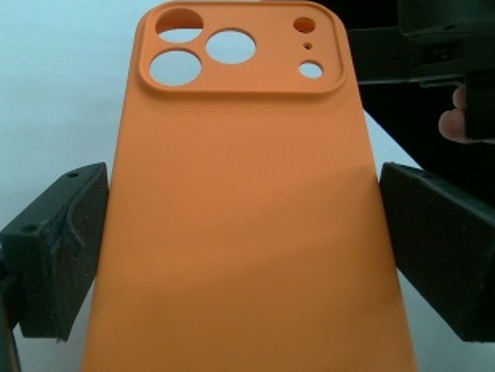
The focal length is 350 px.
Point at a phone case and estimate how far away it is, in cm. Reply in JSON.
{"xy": [247, 279], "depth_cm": 7.9}
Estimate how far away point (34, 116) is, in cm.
17.5
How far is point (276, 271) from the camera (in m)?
0.080
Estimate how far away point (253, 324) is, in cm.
7.6
